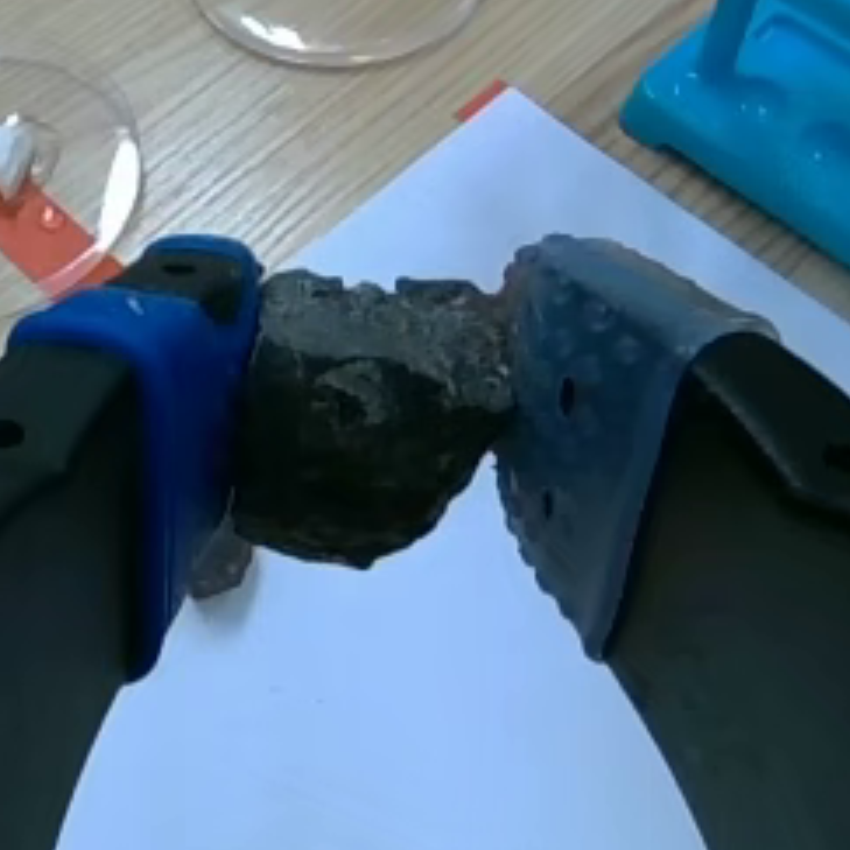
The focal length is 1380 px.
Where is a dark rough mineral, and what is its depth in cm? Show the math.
Position in the image: (379, 400)
Edges: (362, 565), (387, 290)
Span in pixels = sqrt((387 - 362)**2 + (565 - 290)**2) = 276 px
Physical span ~ 3.1 cm
Distance from the camera = focal length * physical span / span in pixels = 1380 * 3.1 / 276 = 15.5 cm
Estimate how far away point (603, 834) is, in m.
0.268
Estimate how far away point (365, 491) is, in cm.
14.5
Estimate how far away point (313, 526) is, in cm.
14.8
